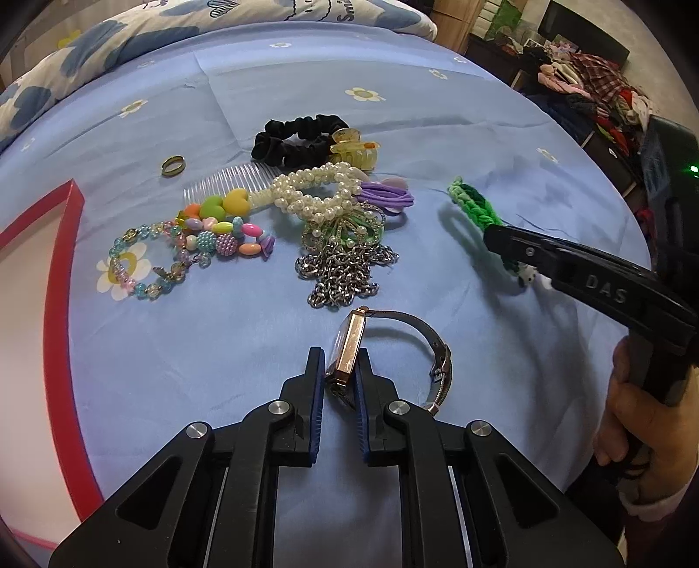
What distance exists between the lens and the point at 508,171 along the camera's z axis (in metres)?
0.26

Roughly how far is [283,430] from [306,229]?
0.378ft

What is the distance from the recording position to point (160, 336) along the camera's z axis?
0.408ft

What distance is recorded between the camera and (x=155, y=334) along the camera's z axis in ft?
0.41

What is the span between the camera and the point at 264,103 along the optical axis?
249mm

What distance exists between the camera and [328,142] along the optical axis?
0.20 meters

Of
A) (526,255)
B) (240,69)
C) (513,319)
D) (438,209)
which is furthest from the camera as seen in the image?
(240,69)

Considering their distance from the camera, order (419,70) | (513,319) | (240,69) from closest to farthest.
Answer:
1. (513,319)
2. (240,69)
3. (419,70)

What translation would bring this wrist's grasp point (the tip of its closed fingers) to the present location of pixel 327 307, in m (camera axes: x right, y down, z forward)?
(-0.005, -0.024, 0.017)

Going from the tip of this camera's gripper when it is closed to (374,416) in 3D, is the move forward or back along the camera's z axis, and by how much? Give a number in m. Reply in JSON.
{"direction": "back", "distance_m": 0.053}

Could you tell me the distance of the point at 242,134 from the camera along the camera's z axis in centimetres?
21.6

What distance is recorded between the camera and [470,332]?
0.15 m

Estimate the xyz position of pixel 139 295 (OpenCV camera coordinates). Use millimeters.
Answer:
(-121, 5, 133)

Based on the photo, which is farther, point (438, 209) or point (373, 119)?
point (373, 119)

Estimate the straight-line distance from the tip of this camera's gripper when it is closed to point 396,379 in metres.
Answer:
0.03

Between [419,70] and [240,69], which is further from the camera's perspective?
[419,70]

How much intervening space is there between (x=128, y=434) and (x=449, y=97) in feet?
1.88

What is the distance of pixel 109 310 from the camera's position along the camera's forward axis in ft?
0.41

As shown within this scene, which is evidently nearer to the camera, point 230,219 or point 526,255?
point 526,255

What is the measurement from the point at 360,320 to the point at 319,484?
80 millimetres

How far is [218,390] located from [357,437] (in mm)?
71

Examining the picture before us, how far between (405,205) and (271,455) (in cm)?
16.0

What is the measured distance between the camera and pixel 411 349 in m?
0.14

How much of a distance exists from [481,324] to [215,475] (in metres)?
0.16

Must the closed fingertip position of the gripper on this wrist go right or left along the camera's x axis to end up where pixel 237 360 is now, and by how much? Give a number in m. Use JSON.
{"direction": "left", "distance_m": 0.050}

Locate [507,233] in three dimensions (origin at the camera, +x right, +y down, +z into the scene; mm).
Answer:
(106, -34, 141)

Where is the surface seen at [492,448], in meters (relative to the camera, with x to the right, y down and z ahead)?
(0.044, 0.045, 0.057)
